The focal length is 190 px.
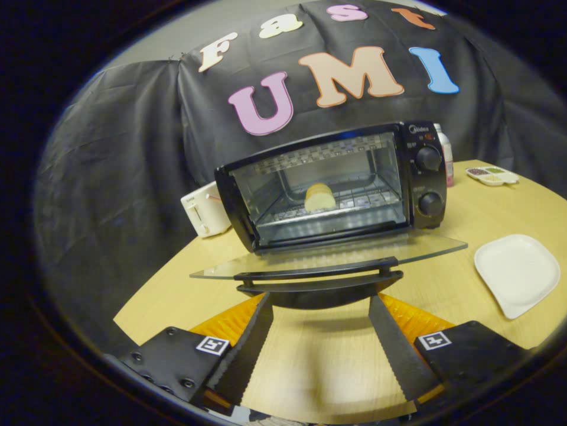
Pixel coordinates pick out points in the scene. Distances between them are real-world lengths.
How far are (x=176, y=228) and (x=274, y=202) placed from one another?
2.146 feet

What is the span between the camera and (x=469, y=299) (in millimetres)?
118

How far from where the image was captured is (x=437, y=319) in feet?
0.219

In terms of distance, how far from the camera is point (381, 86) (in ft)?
1.636

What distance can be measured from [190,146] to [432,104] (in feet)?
3.697

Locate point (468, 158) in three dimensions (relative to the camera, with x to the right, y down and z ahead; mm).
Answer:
(738, -280, 490)

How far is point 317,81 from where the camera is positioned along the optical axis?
570 millimetres

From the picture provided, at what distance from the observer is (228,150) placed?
33.38 inches

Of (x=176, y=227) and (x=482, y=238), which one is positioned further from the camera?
(x=176, y=227)

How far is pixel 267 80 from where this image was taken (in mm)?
629

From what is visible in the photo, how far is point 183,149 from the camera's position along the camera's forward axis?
87.8cm

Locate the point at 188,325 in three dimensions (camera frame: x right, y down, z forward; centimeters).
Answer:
(-17.2, 20.4, 23.9)

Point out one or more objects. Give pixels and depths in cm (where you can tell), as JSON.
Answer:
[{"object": "door handle", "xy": [320, 280]}, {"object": "bottle", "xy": [446, 154]}, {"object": "white toaster", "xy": [205, 210], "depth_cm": 55.3}, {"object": "table", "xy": [317, 355], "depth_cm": 14.5}, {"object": "white square plate", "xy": [518, 271]}, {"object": "oven", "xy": [331, 186]}]

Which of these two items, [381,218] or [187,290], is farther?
[187,290]

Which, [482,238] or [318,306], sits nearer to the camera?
[318,306]

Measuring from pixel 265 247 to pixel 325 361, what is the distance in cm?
23.8

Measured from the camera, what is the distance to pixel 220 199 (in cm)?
55.6

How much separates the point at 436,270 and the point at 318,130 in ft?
2.212
